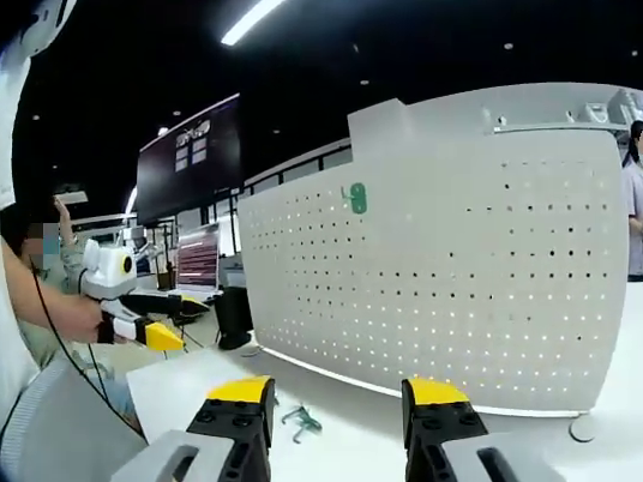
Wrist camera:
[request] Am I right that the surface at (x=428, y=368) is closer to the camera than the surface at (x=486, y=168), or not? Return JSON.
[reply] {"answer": false}
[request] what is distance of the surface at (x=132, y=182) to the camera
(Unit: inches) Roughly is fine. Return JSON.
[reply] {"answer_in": 150}
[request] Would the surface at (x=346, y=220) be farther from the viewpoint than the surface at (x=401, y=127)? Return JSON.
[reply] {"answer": false}
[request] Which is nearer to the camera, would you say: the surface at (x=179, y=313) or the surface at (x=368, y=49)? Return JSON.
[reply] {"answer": "surface at (x=179, y=313)"}
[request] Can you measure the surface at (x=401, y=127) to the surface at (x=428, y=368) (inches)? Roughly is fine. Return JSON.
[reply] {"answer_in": 115}
